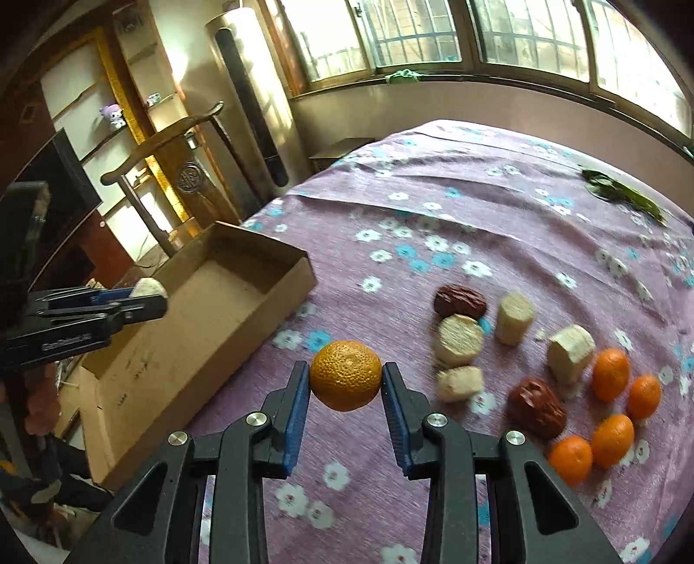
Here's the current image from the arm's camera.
please estimate depth for the box located at [208, 304]
In mm, please. -> The estimated depth of the box located at [208, 304] from the camera is 274 mm.
please estimate depth for pixel [387, 515]
In mm, please. -> The estimated depth of pixel [387, 515] from the camera is 119 mm.
please estimate depth for pixel [447, 162]
In mm, please. -> The estimated depth of pixel [447, 162] from the camera is 385 mm.
please estimate depth for pixel [132, 245]
In mm, please. -> The estimated depth of pixel [132, 245] from the camera is 1514 mm.
please estimate depth for pixel [190, 352]
In mm, please. -> The estimated depth of pixel [190, 352] from the camera is 233 mm.
please estimate depth for pixel [483, 451]
In mm, please. -> The estimated depth of pixel [483, 451] from the camera is 61 mm.
How big is the depth gap between pixel [314, 313] and pixel [402, 359]? In mm, please. -> The range offset of pixel [314, 313] beyond pixel [402, 359] is 52 mm.
